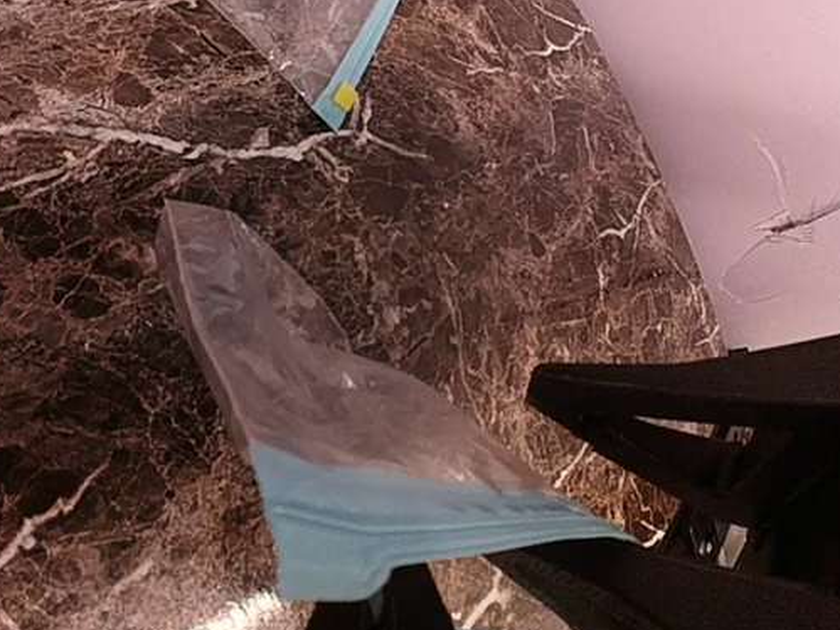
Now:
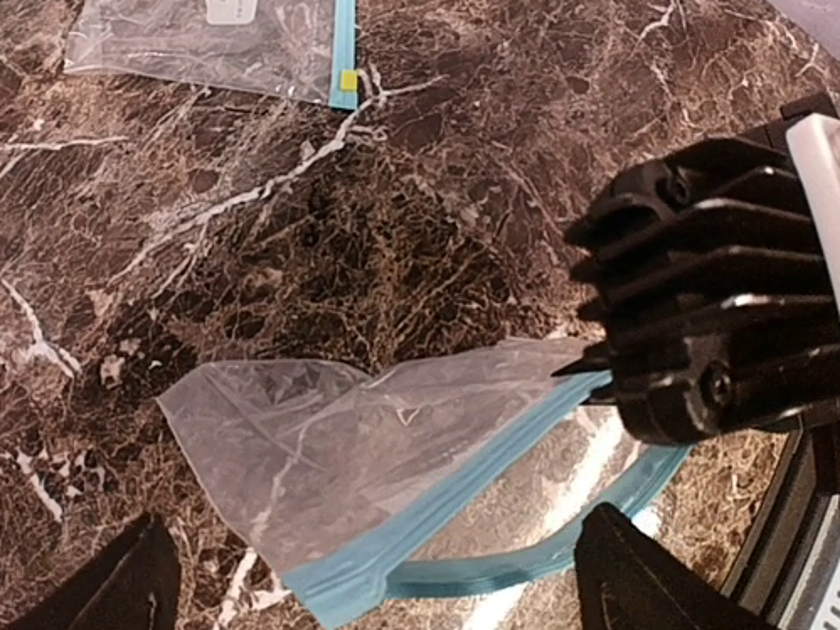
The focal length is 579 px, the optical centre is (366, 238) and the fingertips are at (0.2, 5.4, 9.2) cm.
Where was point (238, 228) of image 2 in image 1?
[138, 173]
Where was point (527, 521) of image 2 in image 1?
out of view
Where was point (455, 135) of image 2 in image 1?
[413, 223]
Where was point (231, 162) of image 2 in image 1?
[173, 94]
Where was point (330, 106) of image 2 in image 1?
[311, 110]
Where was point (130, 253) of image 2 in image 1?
out of view
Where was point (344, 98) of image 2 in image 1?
[330, 111]
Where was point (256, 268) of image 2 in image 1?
[134, 236]
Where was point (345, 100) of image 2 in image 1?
[331, 114]
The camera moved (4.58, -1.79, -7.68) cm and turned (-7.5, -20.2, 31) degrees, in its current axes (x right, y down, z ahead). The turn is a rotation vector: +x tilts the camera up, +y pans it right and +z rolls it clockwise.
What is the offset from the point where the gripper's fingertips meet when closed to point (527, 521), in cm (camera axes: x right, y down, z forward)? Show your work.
Same point in image 1: out of view, so can't triangulate
Estimated depth ≈ 24.7 cm
Right of the camera ≈ 7.7 cm
Down from the camera ≈ 13.6 cm
Offset = (right, down, depth) − fingertips = (7.7, 13.6, 24.7) − (0.2, 5.4, 9.2) = (7.5, 8.2, 15.5) cm
Would closing now pinch that exact spot? no
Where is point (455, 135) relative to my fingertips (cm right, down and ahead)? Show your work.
Same point in image 1: (413, 223)
Lens distortion: small
With the camera's turn undone = (413, 223) rotated by (7.5, 20.2, -31) degrees = (587, 62)
Parallax in x = 587 − 455 = 132 px
Pixels from centre = 587 − 366 = 221 px
Depth = (focal length × move right − pixels from centre × move ahead) / parallax = (579 × 4.58 − 221 × (-7.68)) / 132 = (2651.82 − (-1697.28)) / 132 = 4349.1 / 132 = 32.9 cm
Right of the camera = (x − centre x) × depth / focal length = (455 − 366) × 32.9 / 579 = 5.1 cm
Down from the camera = (y − centre y) × depth / focal length = (135 − 238) × 32.9 / 579 = -5.9 cm
Offset = (right, down, depth) − fingertips = (5.1, -5.9, 32.9) − (0.2, 5.4, 9.2) = (4.9, -11.3, 23.7) cm
Would closing now pinch that exact spot? no
